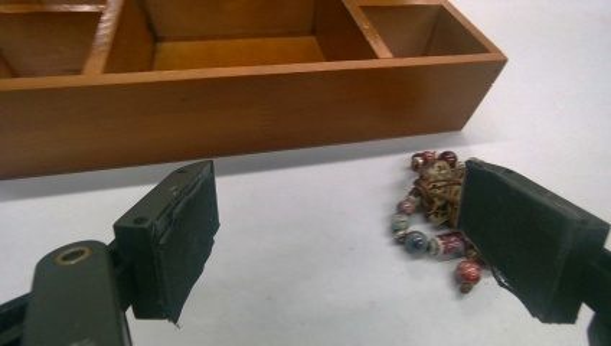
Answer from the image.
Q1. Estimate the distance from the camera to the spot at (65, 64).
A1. roughly 170 mm

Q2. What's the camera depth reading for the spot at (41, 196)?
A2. roughly 145 mm

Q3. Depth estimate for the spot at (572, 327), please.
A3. roughly 123 mm

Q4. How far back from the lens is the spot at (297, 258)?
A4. roughly 135 mm

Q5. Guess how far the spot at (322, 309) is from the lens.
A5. roughly 123 mm

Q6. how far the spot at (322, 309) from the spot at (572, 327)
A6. roughly 99 mm

